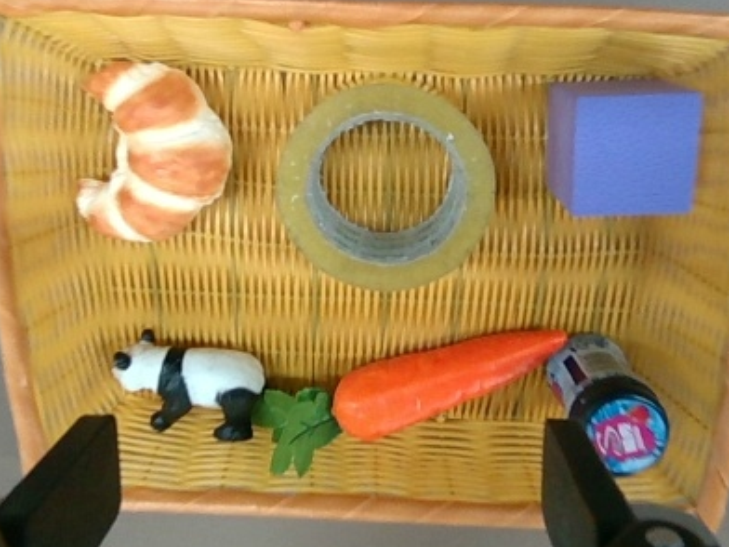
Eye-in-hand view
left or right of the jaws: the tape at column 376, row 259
right
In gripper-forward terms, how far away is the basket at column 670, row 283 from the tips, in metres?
0.250 m
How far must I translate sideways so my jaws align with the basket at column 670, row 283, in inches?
right: 7.1 in
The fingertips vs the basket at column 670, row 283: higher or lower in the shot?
lower
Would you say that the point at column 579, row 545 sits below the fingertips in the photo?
yes
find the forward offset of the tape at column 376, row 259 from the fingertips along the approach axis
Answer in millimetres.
223 mm
